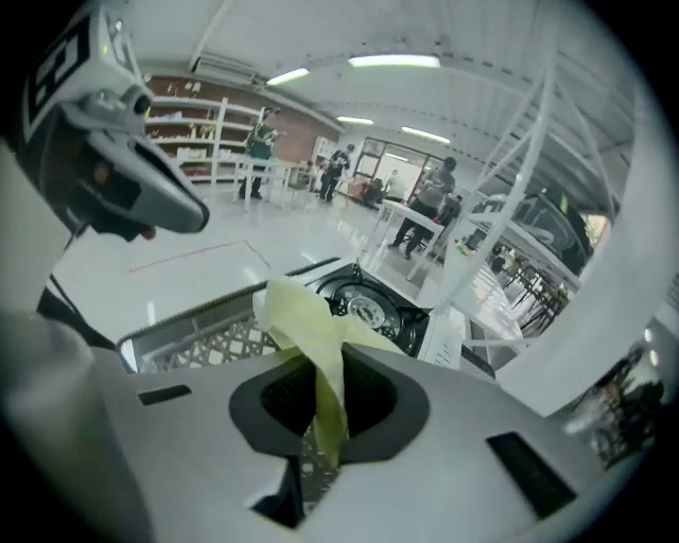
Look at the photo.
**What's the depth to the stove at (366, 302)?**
About 0.9 feet

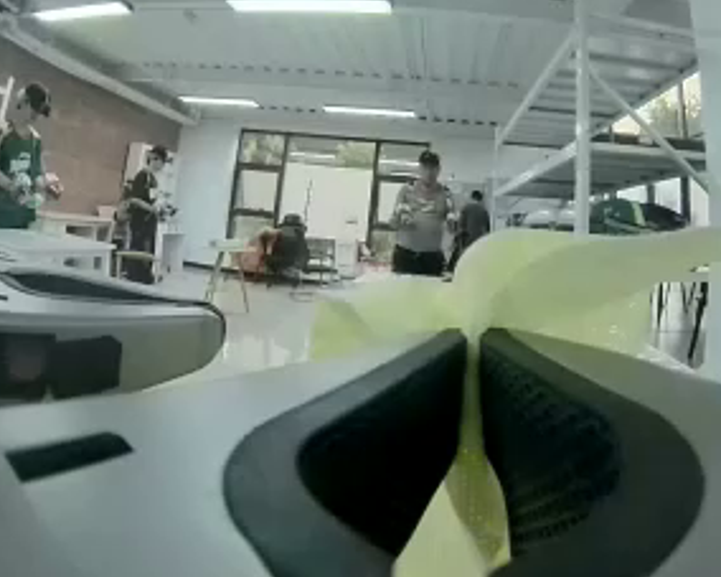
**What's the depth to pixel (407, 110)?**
About 14.2 feet

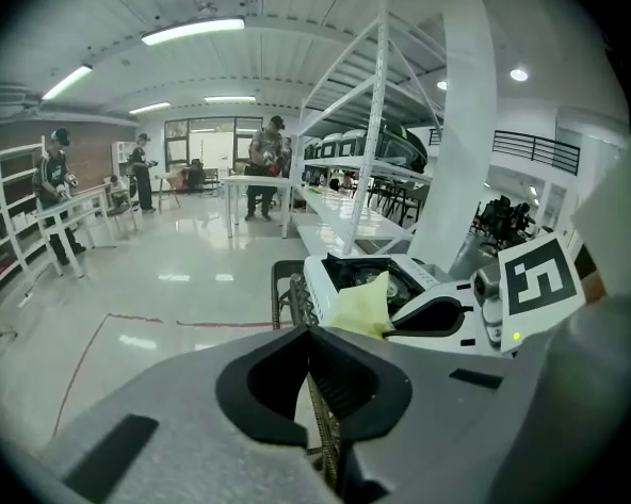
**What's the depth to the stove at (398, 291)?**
About 1.1 feet

